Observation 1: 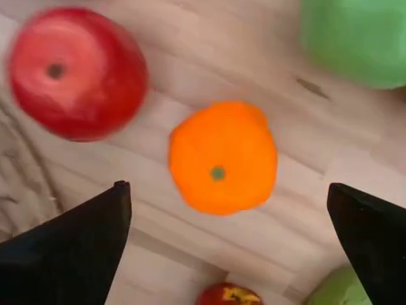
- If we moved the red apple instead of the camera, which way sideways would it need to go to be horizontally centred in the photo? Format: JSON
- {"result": "right"}
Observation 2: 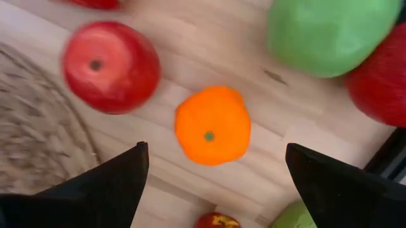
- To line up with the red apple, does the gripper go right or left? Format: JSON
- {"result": "left"}
